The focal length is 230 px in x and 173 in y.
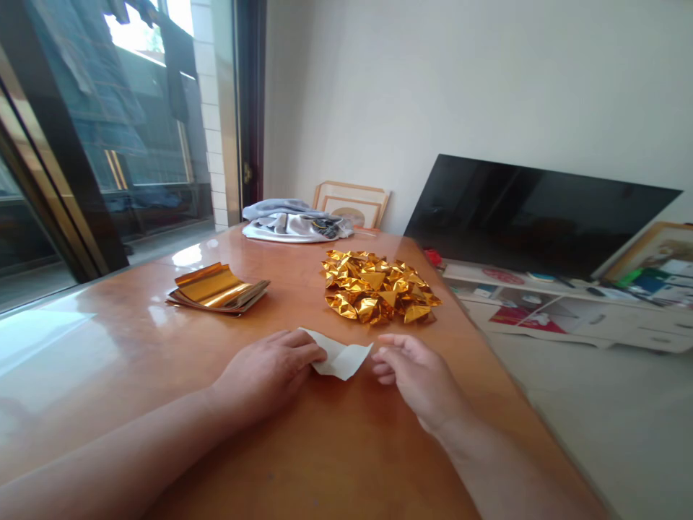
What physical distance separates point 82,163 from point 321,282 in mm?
674

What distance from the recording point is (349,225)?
1156 mm

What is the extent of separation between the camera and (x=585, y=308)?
154.3cm

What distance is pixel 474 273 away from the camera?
1522 millimetres

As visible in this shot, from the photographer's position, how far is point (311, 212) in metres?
1.004

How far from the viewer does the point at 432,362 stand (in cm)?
25.9

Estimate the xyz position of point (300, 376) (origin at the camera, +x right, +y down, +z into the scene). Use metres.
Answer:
(-0.055, 0.182, 0.263)

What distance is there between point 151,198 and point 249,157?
0.554 m

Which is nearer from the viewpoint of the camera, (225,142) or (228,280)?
(228,280)

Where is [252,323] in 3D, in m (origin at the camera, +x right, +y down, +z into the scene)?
(-0.168, 0.149, 0.396)

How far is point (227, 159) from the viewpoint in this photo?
4.070ft

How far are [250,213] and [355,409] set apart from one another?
3.101ft

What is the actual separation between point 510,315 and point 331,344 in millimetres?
1890

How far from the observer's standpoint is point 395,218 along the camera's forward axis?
152.4 centimetres

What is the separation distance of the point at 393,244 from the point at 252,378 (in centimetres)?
134.8

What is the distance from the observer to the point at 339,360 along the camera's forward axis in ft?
1.032

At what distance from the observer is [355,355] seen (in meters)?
0.328

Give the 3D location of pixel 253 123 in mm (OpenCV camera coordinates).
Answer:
(-462, -889, 1155)

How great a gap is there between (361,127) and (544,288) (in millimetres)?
1688
